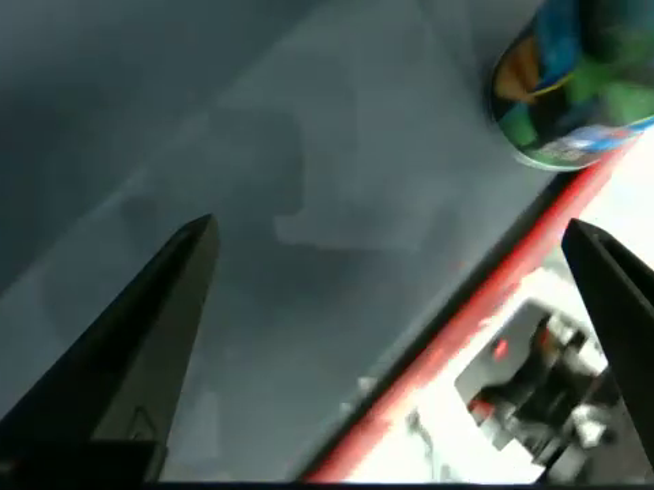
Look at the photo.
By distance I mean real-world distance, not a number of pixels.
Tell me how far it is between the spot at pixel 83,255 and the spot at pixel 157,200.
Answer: 39 mm
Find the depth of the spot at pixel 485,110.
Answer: 206 mm
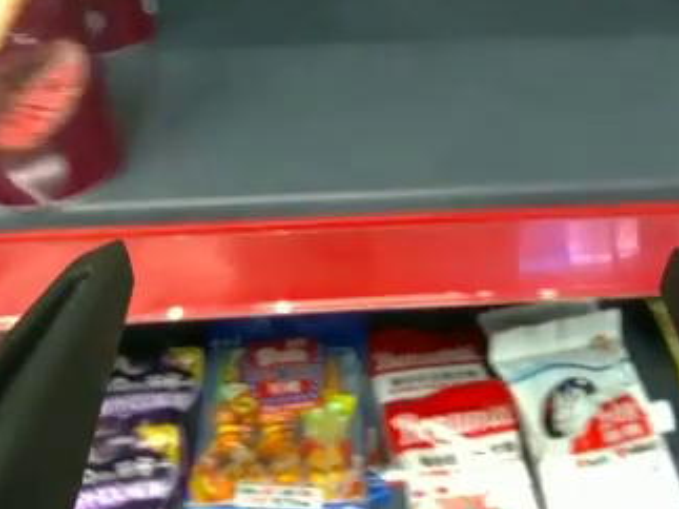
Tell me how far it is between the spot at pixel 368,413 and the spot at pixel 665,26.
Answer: 421 mm
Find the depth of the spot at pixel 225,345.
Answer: 702 mm
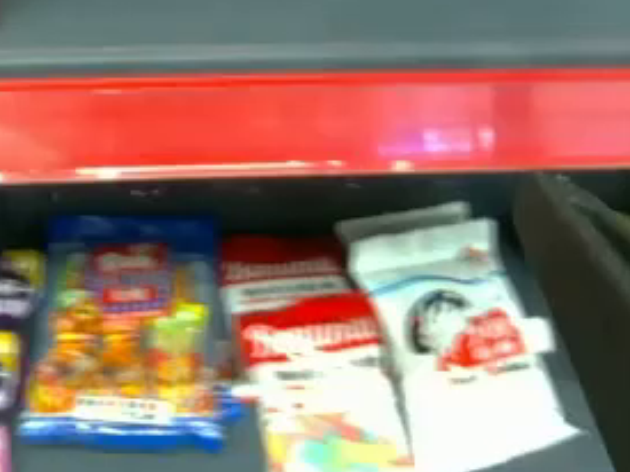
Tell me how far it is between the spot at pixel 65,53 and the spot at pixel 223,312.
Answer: 427 mm
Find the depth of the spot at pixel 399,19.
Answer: 324 mm
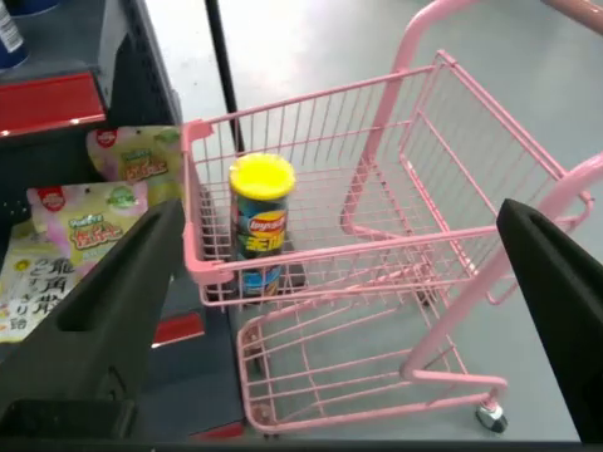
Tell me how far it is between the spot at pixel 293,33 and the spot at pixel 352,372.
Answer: 2006 mm
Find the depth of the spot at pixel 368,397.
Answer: 1046 mm
